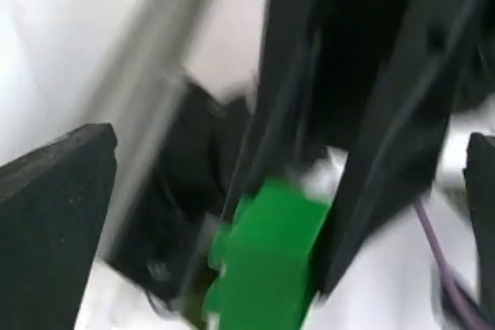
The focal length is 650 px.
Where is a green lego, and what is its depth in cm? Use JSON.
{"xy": [258, 301], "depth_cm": 15.7}
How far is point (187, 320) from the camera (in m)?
0.511
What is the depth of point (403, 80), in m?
0.193
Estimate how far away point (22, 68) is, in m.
0.472
